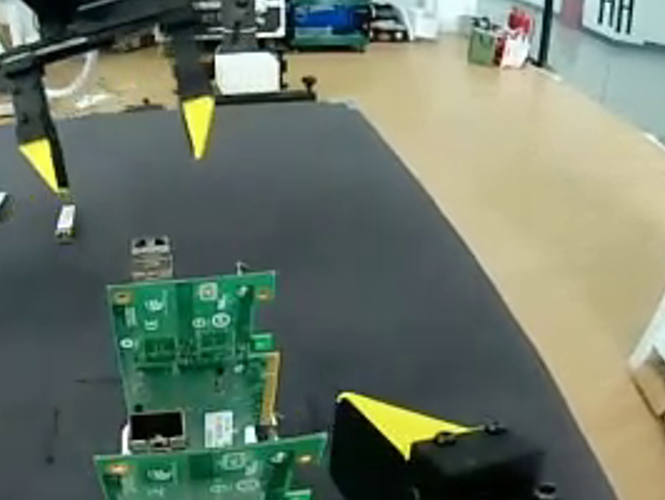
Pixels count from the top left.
Estimate how far from the lens pixel (x=481, y=343) is. Answer in a sentence. It's about 0.39 m away.
How much depth separates pixel (x=528, y=188) from pixel (x=486, y=8)? Tell me briefly. Approximately 2.27 m.
Depth estimate for pixel (x=226, y=208), please. Tell me briefly. Close to 0.51 m.
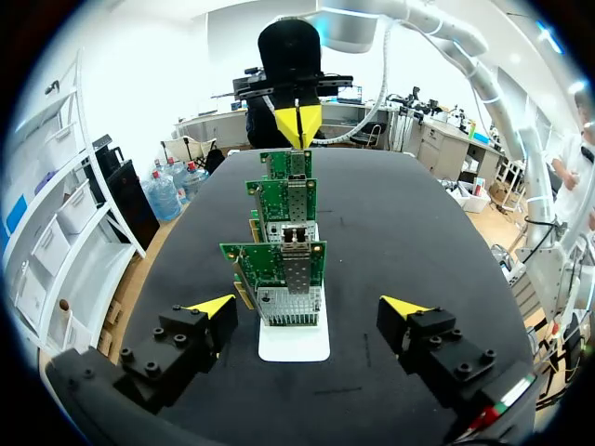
Estimate how far from the lens pixel (x=209, y=111) is. Answer in a sentence. It's about 2.07 m away.
How much depth separates pixel (x=289, y=289) from pixel (x=472, y=191)? Tell me briefly. Approximately 1.51 m.
Depth estimate for pixel (x=328, y=126), please. Tell me briefly. Close to 2.41 m.
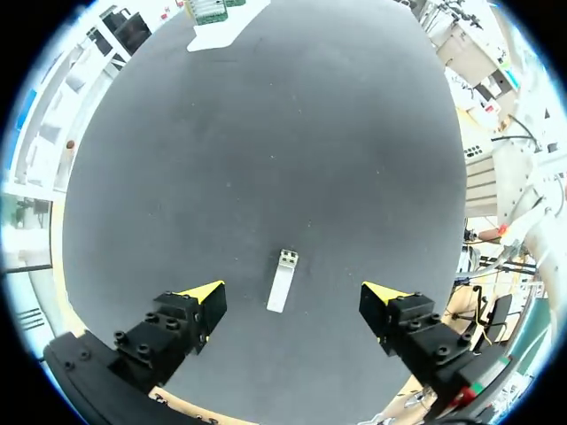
Estimate how far from the lens pixel (x=300, y=255) is. Answer in a sentence. It's about 0.16 m away.
Depth estimate for pixel (x=362, y=179), please. Tell me briefly. Close to 0.17 m.
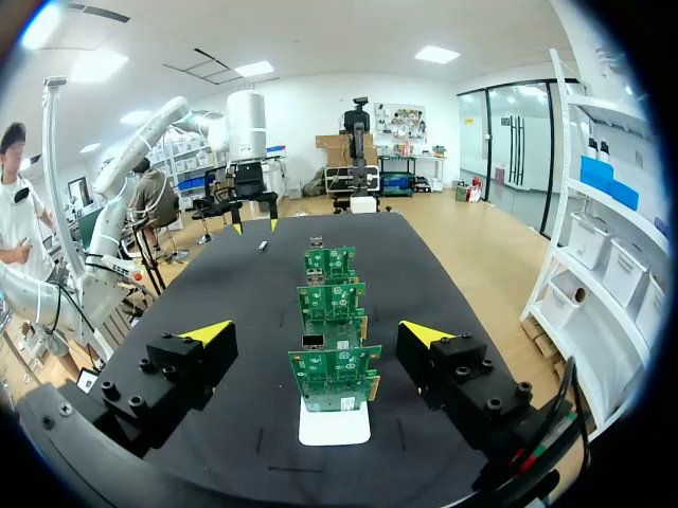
Estimate how far from the lens pixel (x=380, y=414) is. Answer in a sentence. It's about 0.21 m away.
Depth estimate for pixel (x=178, y=241), please. Tell me briefly. Close to 2.86 m.
